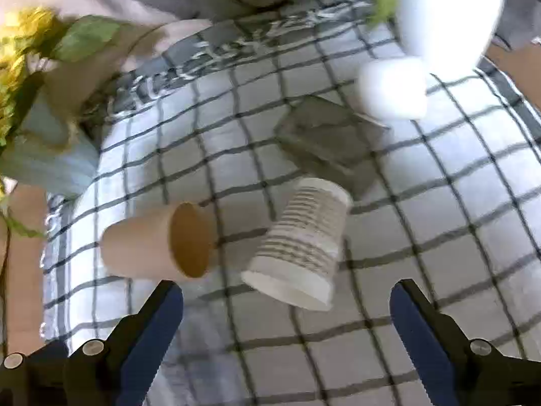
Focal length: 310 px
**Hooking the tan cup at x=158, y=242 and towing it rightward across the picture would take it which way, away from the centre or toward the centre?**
toward the centre

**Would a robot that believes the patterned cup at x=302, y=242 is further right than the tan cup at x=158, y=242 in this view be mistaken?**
no

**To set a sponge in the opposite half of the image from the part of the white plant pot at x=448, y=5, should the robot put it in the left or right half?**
left

